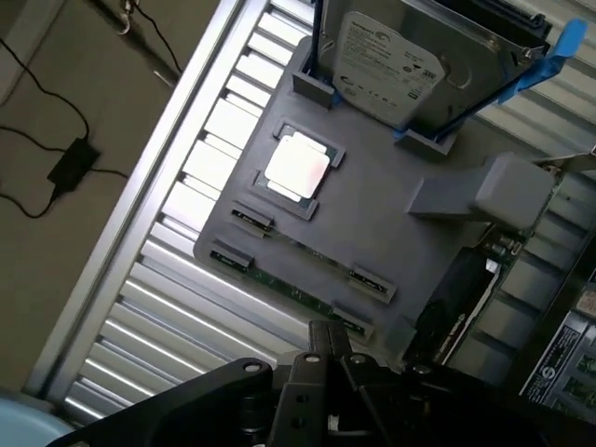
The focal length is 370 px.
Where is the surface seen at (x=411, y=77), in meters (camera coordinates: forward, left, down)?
(0.207, -0.065, -0.085)

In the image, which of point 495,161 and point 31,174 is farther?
point 31,174

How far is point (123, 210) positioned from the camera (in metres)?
0.312

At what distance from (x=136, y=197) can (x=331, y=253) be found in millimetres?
173

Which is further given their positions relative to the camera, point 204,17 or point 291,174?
point 204,17

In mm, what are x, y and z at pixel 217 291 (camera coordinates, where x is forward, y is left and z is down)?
(315, 69, 55)

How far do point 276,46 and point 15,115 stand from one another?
4.085 ft

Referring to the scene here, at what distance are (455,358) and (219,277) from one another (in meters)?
0.216

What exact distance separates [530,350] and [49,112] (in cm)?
138.2

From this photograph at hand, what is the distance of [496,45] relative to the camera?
0.507ft

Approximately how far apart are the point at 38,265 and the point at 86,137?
44.6 cm

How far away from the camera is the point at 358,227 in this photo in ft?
0.988

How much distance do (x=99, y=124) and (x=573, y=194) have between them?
123.7 centimetres

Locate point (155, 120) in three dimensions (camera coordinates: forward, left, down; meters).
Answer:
(1.137, 0.443, -0.334)

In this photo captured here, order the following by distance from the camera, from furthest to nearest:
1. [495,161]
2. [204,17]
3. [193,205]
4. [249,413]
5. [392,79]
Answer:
1. [204,17]
2. [193,205]
3. [392,79]
4. [495,161]
5. [249,413]

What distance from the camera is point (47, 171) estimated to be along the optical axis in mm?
1163

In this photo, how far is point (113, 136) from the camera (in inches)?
45.09

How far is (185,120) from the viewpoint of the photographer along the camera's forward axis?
1.026 feet

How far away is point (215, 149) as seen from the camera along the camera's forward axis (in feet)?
1.017

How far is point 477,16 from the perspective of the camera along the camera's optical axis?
0.150 m

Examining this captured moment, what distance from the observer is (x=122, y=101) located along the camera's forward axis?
3.742 feet

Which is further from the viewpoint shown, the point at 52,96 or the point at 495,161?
the point at 52,96

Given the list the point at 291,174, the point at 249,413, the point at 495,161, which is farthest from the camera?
the point at 291,174
